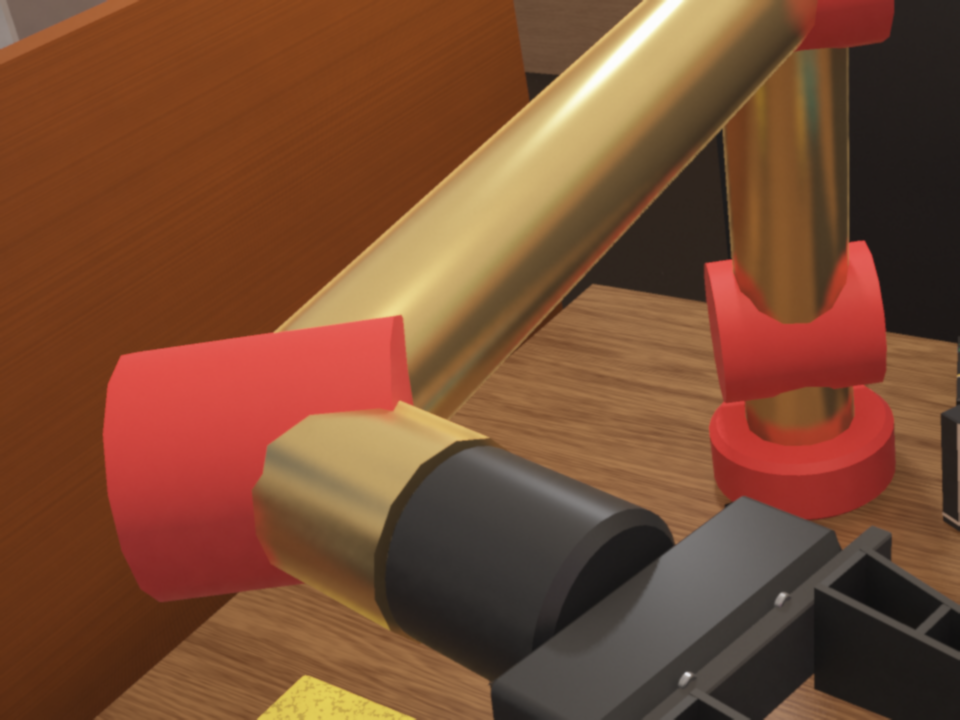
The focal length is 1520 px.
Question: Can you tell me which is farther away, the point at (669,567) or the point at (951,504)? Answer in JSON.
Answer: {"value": "point at (951,504)"}

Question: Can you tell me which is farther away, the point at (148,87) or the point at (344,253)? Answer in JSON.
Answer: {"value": "point at (344,253)"}

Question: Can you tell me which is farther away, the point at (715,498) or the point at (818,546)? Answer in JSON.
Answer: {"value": "point at (715,498)"}

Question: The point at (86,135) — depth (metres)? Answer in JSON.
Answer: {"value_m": 0.713}

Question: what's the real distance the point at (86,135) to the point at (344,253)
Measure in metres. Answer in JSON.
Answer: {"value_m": 0.200}

